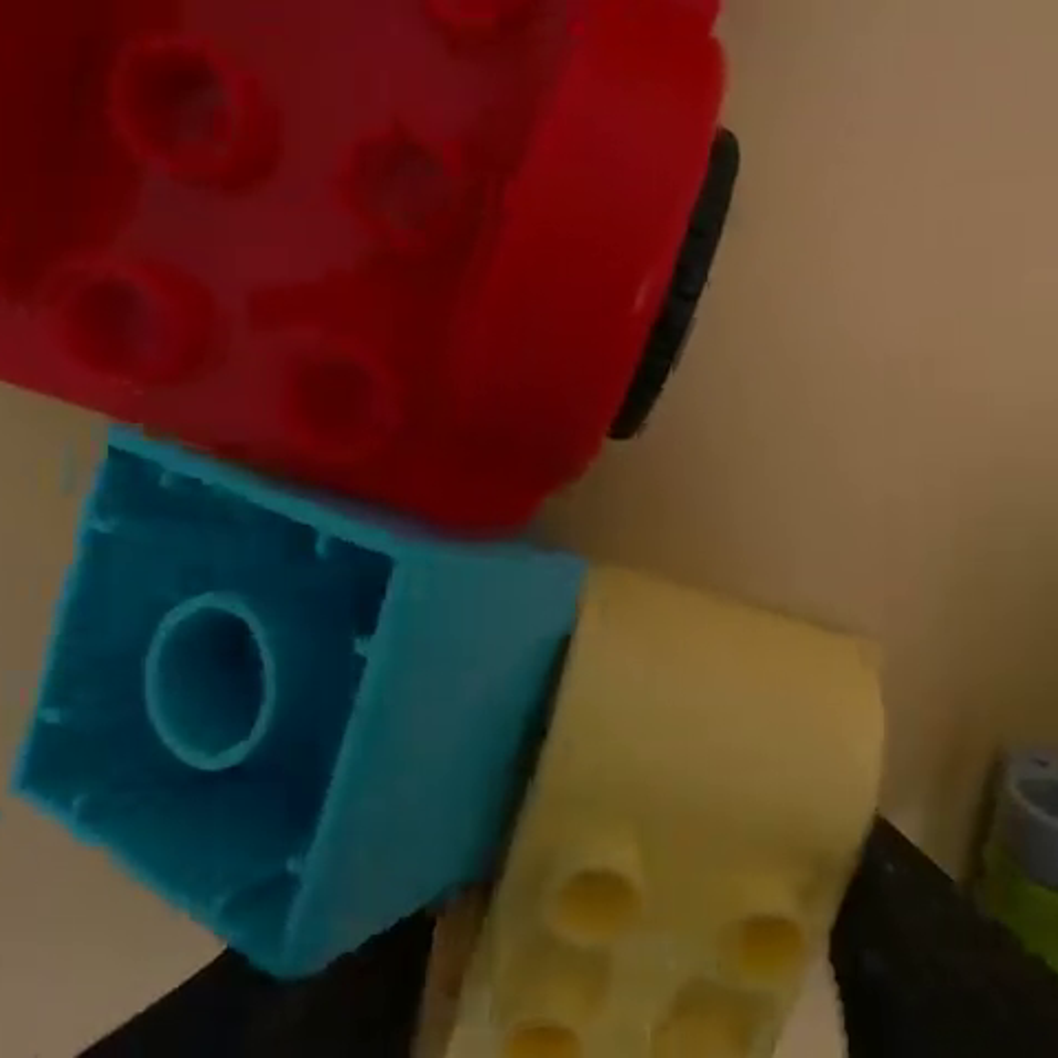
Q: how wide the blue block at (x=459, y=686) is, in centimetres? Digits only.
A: 3.8
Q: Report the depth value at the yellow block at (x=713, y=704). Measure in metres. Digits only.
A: 0.071
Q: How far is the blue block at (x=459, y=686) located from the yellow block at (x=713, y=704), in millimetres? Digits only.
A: 22
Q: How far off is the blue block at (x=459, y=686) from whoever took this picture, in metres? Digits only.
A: 0.060
